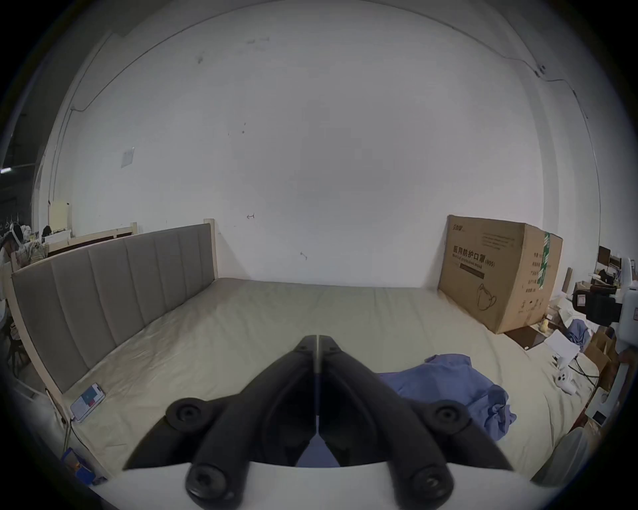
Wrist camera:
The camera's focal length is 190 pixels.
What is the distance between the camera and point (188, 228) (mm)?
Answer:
831 mm
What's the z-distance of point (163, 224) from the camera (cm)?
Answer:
109.5 cm
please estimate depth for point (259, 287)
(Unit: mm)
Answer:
1038 mm
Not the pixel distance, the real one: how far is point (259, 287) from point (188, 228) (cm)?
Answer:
51.7 cm
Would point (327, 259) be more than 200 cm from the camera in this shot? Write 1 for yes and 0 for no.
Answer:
0
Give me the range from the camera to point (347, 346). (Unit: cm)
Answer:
57.7 cm
